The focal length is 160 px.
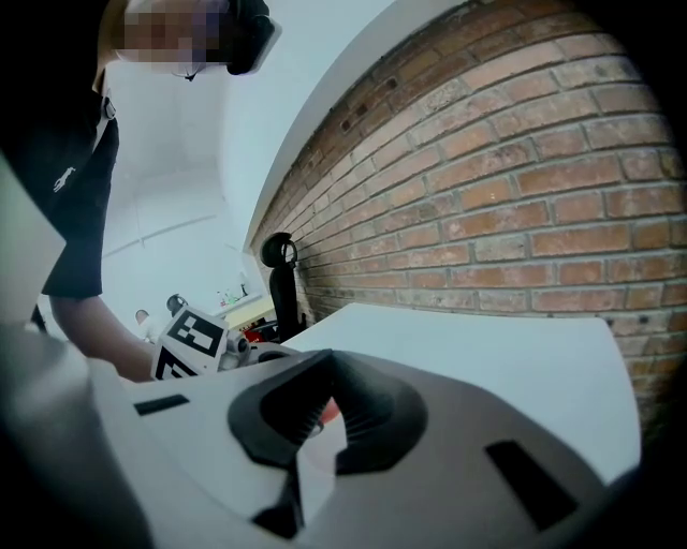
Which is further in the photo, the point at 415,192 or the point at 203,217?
the point at 203,217

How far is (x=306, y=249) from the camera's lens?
838mm

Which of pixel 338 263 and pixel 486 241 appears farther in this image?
pixel 338 263

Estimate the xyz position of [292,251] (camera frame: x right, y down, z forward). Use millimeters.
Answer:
(-282, -112, 867)

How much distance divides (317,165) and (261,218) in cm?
76.6

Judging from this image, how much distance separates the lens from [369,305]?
0.599 metres

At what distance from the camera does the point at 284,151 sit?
1.641ft

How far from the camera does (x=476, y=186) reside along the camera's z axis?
245mm

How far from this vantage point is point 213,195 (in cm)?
179.4

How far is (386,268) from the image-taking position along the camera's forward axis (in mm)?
494

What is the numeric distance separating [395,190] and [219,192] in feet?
8.461

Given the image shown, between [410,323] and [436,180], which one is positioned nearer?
[436,180]

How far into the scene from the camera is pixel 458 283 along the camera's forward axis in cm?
33.7

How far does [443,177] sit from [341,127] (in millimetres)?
360

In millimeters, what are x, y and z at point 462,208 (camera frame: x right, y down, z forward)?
(247, -132, 283)

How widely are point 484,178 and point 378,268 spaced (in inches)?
14.69

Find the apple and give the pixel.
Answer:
(326, 410)

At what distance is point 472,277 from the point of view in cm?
30.8
